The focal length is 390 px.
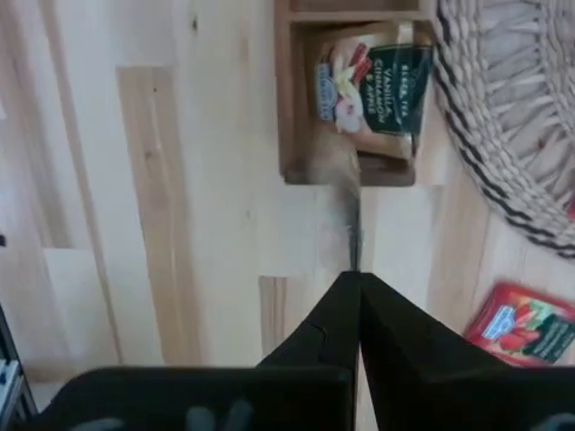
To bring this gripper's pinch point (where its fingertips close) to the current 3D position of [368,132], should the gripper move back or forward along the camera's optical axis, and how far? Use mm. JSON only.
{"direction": "forward", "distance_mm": 100}

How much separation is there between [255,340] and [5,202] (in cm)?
22.2

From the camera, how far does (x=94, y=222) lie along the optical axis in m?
0.311

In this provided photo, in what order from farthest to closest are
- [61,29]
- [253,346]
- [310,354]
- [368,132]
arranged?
[253,346] → [61,29] → [368,132] → [310,354]

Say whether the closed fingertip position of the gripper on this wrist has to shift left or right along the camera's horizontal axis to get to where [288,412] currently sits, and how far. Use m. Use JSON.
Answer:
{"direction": "left", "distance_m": 0.020}

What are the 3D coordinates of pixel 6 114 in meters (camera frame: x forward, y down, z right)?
(0.289, -0.071, -0.196)

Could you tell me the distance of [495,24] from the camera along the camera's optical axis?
21.5cm

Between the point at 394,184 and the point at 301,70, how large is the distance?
0.079 m

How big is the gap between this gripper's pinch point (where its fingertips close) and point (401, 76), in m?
0.121

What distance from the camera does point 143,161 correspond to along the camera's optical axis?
0.938 ft

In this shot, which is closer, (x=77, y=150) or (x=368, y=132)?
(x=368, y=132)

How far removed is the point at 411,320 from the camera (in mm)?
74

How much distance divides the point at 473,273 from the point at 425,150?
0.332ft

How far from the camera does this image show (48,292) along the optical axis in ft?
1.125

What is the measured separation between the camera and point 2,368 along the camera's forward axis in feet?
1.241

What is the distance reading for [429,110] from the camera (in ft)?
0.792

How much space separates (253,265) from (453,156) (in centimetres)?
16.5

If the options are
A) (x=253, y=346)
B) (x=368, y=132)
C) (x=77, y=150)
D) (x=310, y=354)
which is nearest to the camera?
(x=310, y=354)

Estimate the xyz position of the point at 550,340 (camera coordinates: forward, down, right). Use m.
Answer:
(0.284, 0.097, 0.205)

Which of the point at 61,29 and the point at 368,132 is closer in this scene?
the point at 368,132

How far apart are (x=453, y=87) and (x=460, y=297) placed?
0.505ft

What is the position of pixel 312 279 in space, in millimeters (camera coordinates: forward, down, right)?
(300, 49, 20)

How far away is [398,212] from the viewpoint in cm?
26.9

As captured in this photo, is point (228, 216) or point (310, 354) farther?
point (228, 216)

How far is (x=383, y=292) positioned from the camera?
0.089 m

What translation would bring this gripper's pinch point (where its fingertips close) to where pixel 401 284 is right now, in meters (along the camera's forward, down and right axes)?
(0.182, 0.033, 0.067)

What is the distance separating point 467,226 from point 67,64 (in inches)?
11.52
